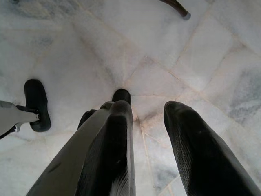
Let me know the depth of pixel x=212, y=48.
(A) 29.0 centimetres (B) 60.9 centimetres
(B)
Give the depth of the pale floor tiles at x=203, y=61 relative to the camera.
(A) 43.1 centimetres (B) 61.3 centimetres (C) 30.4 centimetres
(B)
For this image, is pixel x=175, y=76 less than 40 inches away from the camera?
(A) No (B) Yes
(B)
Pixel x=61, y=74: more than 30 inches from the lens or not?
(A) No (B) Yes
(A)
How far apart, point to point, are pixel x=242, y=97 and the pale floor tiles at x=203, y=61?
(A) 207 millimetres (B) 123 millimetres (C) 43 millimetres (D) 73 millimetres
(A)
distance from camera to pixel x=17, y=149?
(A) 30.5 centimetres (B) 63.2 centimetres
(B)
